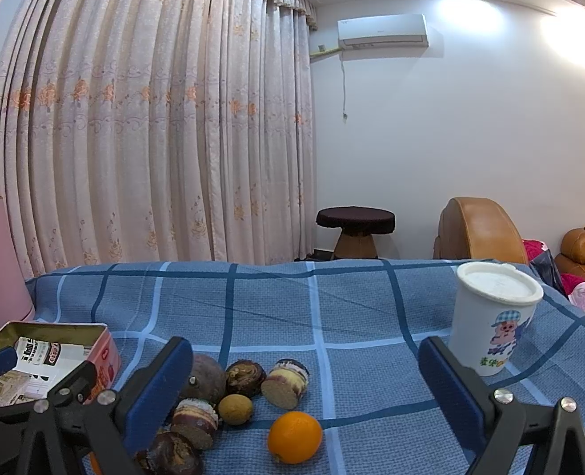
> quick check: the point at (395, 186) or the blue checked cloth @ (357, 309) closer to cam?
The blue checked cloth @ (357, 309)
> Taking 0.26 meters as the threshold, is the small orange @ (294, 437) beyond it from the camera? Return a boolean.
False
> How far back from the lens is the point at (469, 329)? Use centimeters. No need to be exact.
Around 21 centimeters
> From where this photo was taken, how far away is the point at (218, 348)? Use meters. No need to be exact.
Around 0.28 meters
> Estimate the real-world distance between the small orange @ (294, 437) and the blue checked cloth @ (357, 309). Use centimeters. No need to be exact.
Around 19 centimeters
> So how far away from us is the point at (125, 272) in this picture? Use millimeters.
Around 354 millimeters
